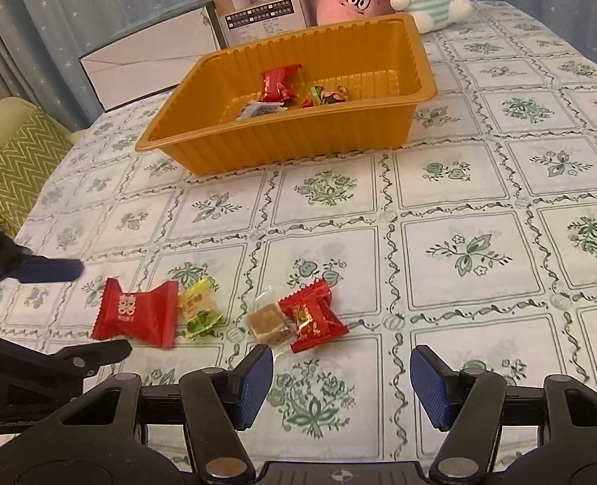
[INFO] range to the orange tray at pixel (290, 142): 33.5 cm
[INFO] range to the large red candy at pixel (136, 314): 25.4 cm
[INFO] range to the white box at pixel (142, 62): 59.0 cm
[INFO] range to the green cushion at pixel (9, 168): 99.4 cm
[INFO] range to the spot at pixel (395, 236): 26.4 cm
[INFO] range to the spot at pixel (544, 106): 32.1 cm
